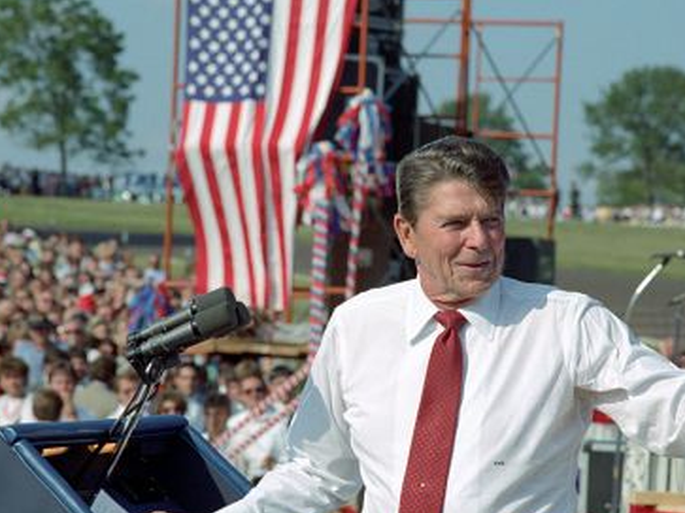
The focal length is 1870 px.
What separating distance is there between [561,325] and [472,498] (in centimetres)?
38

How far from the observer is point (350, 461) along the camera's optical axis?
3.77 meters

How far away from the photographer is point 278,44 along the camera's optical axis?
57.1 feet

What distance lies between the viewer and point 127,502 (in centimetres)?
358

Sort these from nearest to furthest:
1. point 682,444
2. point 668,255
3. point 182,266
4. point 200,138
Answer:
point 682,444
point 668,255
point 200,138
point 182,266

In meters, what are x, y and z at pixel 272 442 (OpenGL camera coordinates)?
(-0.40, -1.05, -10.55)

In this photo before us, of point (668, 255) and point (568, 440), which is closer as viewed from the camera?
point (568, 440)

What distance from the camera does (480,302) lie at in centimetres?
359

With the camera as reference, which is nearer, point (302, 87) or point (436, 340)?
point (436, 340)

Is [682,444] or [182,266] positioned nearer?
[682,444]

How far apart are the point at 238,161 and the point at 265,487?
1356 centimetres

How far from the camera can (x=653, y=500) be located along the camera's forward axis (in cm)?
801

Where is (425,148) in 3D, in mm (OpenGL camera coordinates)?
(158, 206, -3550)

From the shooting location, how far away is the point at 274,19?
57.3 feet

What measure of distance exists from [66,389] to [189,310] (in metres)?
7.24

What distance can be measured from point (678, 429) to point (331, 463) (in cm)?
74

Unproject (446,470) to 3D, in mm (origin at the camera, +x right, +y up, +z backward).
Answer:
(195, -403, -3499)

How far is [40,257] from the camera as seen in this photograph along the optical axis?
2781 cm

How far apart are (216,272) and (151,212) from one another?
54.0 m

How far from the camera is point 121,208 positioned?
241 feet

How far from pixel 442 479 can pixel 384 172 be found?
43.7 feet

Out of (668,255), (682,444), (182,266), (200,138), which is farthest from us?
(182,266)

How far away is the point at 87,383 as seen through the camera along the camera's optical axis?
1140 cm
